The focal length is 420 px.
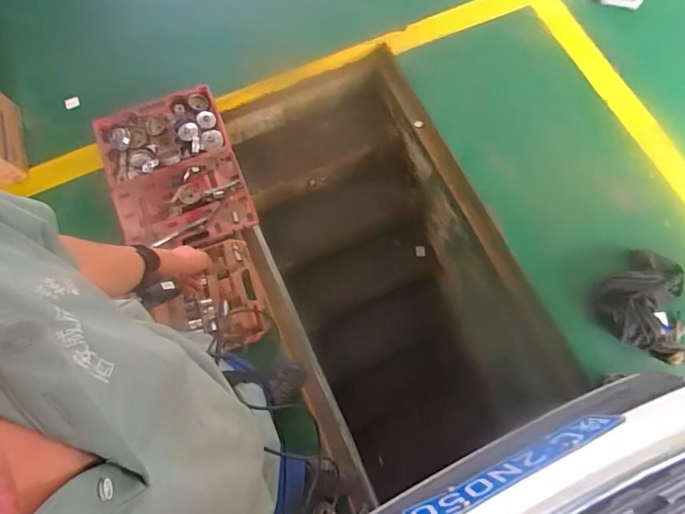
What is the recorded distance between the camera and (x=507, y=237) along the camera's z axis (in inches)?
67.00

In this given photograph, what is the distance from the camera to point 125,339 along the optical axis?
335mm

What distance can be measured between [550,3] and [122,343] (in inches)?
85.47

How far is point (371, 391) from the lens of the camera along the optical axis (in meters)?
2.46

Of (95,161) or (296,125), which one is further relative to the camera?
(296,125)

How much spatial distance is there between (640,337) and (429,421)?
4.037 feet

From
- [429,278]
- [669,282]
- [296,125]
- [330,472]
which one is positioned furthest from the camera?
[429,278]

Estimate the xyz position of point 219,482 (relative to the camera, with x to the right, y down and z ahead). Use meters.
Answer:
(-0.118, 0.217, 0.401)

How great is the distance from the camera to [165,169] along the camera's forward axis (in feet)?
5.29

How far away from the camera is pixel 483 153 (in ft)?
5.80

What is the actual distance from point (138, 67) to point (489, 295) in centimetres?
218.3

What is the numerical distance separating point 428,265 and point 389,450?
1.10 metres

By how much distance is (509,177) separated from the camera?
172.6 centimetres

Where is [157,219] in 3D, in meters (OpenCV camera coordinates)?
(-0.709, -0.142, 1.603)

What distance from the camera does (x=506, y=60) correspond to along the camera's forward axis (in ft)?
5.79

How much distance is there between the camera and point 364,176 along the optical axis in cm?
204.2

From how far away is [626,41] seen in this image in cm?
184.0

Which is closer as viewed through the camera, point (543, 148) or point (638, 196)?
point (638, 196)

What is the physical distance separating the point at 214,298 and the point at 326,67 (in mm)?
1108

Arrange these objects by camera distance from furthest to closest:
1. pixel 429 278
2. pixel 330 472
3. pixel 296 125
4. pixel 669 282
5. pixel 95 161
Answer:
pixel 429 278 > pixel 296 125 > pixel 95 161 > pixel 669 282 > pixel 330 472

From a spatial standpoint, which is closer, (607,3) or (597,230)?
(597,230)

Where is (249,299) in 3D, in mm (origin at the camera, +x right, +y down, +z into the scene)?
(-333, 154, 1495)

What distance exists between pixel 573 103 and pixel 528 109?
0.543ft
